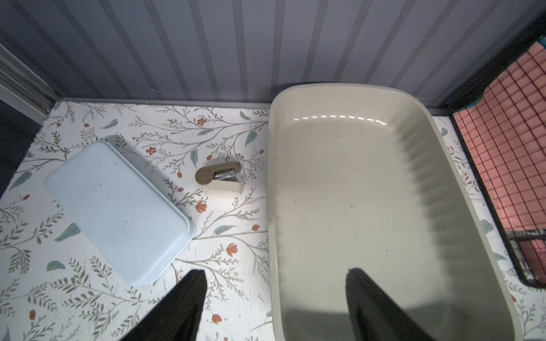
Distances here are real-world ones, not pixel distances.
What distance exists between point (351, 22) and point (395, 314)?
1.068 feet

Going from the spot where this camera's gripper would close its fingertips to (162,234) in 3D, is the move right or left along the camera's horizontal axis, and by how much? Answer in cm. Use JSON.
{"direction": "left", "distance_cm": 13.8}

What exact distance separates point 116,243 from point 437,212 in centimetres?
43.2

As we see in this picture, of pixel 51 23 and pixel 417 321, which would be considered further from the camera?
pixel 51 23

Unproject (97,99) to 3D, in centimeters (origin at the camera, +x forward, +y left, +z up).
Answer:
(37.1, 34.1, 12.9)

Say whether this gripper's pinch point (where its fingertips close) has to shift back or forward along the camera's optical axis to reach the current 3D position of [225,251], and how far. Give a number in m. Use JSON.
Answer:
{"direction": "forward", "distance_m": 0.168}

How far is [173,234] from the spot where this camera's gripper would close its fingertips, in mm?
193

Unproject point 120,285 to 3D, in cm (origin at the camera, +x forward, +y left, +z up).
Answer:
(24.0, 19.2, -13.5)

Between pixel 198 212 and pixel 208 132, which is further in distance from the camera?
pixel 208 132

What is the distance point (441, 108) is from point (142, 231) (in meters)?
0.567

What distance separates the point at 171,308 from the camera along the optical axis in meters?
0.068

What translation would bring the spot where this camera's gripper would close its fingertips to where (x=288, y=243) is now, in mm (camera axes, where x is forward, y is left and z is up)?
(176, -22, -46)

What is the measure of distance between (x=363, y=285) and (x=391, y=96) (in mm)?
334

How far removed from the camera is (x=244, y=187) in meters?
0.302

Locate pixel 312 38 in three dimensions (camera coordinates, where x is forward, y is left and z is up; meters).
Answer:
(0.291, -0.061, 0.187)

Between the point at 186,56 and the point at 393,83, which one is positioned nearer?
the point at 186,56

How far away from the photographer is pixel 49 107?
0.356m

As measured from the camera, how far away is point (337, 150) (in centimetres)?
33.8

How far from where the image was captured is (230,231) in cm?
27.4

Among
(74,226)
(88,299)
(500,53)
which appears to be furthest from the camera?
(500,53)

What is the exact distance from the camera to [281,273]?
255 mm

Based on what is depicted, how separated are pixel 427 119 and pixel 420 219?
14.6 centimetres

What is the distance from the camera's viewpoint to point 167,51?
0.305 m

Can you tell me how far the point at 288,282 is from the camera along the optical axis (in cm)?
25.2

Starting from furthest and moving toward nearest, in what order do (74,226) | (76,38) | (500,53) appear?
(500,53) → (76,38) → (74,226)

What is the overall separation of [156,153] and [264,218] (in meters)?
0.204

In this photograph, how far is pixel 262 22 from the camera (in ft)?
0.889
